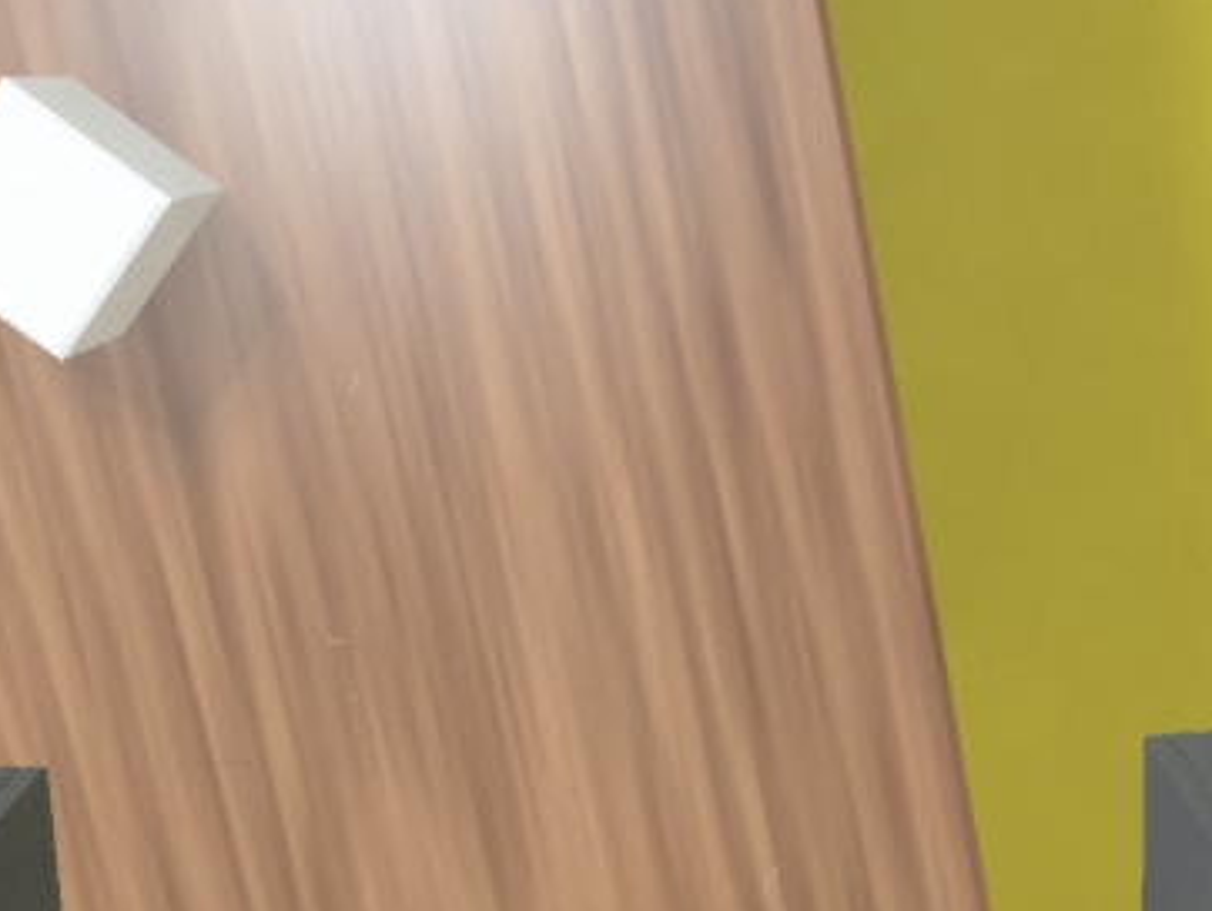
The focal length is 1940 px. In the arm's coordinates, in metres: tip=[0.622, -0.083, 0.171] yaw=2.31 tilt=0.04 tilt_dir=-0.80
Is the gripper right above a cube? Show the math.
Cube: at (58, 212)
Going straight down, the gripper lands at: (689, 449)
Offset right in the picture ≈ -0.091 m
Offset up in the picture ≈ 0.044 m
Picture right, in the arm's axes = (cos(yaw), sin(yaw)) = (cos(2.31), sin(2.31)) = (-0.674, 0.739)
Picture up, in the arm's axes = (-sin(yaw), cos(yaw)) = (-0.739, -0.674)
Move = offset right × picture right + offset up × picture up = -0.091 × (-0.674, 0.739) + 0.044 × (-0.739, -0.674) = (0.029, -0.097) m
Target = tip + move = (0.622, -0.083) + (0.029, -0.097) = (0.651, -0.180) m
Length of the move = √(0.029² + (-0.097)²) = 0.101 m
Lined up (within 0.02 m)? 0.101 ≥ 0.02, so no
